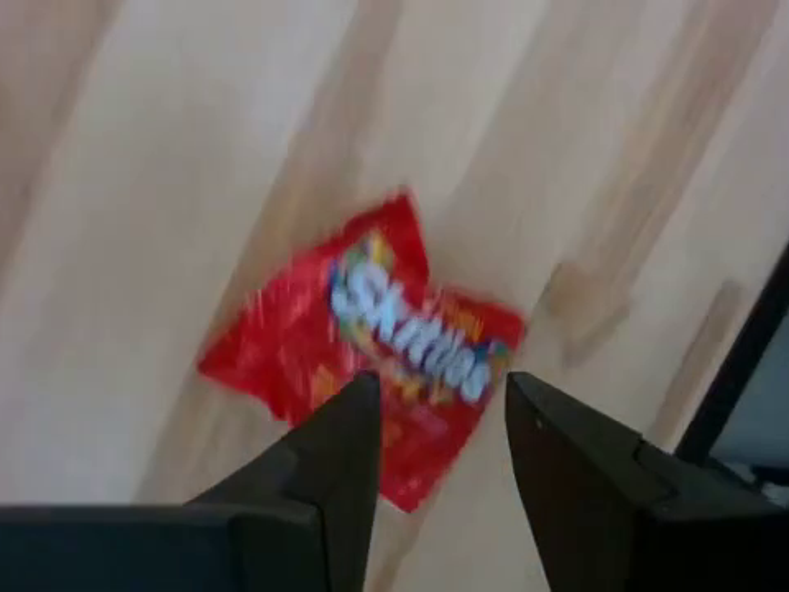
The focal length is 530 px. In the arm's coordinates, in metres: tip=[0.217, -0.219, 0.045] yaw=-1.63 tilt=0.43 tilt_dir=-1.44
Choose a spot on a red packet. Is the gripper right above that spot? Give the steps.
Red packet: pixel (350, 314)
Going straight down, the gripper lands at: (383, 342)
Offset right in the image: about -0.007 m
Offset up in the image: about 0.008 m
Image right, in the arm's axes = (cos(yaw), sin(yaw)) = (cos(-1.63), sin(-1.63)) = (-0.059, -0.998)
Image up, in the arm's axes = (-sin(yaw), cos(yaw)) = (0.998, -0.059)
Move = offset right * image right + offset up * image up = -0.007 * (-0.059, -0.998) + 0.008 * (0.998, -0.059) = (0.008, 0.007) m
Goal = tip + move = (0.217, -0.219) + (0.008, 0.007) = (0.225, -0.212) m
Distance to move = sqrt(0.008^2 + 0.007^2) = 0.011 m
Lined up (within 0.02 m)? 0.011 < 0.02, so yes
